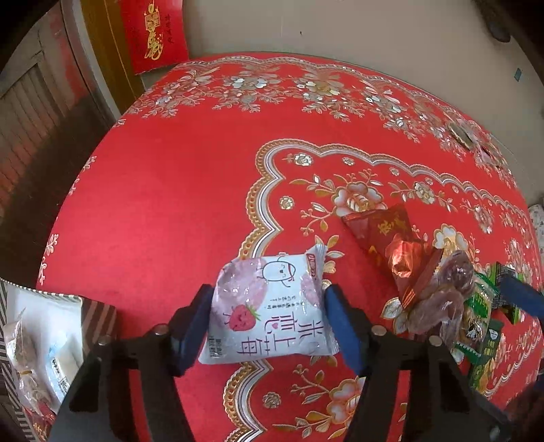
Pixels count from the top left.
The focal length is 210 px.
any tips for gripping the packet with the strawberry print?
Squeeze it gently from both sides so the wrapper doesn't burst or the contents get crushed.

which one is more distant the foil packet at x=391, y=238 or the spot at x=170, y=190
Between the spot at x=170, y=190 and the foil packet at x=391, y=238, the one that lies farther from the camera is the spot at x=170, y=190.

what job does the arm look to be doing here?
Sorting or clearing small packets

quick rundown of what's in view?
A patterned cloth on a table, several small wrapped packets, an open container at lower left and two dark gripper fingers.

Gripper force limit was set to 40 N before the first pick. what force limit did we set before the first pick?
It was set to 40 N.

The spot at x=279, y=240 is less than 21 centimeters from camera, true?
Yes.

How far does the spot at x=298, y=283 lie from the point of view of this shot?
The distance between the camera and the spot at x=298, y=283 comes out to 10.4 centimeters.

